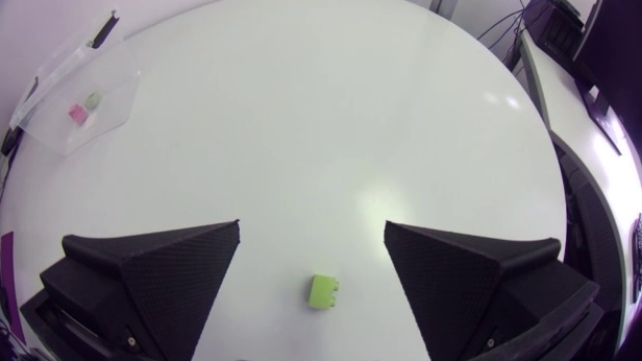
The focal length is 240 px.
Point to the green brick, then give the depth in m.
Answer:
[324,291], 0.197 m

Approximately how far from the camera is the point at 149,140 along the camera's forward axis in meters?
0.297

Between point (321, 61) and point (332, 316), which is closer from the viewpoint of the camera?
point (332, 316)

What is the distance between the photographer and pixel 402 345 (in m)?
0.199

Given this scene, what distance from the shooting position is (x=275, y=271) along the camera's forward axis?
233 millimetres

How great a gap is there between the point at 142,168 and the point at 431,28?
2.117 feet

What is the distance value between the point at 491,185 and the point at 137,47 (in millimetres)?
835

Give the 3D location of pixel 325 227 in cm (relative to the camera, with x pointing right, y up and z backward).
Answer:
(0.5, -5.1, -25.3)

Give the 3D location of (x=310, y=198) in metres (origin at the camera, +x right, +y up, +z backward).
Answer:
(-0.012, -0.021, -0.265)

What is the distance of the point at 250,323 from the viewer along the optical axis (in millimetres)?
209

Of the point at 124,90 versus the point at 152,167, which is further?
the point at 124,90

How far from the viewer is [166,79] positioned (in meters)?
0.351

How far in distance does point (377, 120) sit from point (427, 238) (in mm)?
262

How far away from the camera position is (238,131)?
0.301 m

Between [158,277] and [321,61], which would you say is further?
[321,61]

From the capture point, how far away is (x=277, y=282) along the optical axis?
0.228 meters

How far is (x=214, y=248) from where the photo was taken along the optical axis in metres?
0.081

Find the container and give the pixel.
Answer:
(80, 85)

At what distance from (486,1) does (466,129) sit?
95.4cm
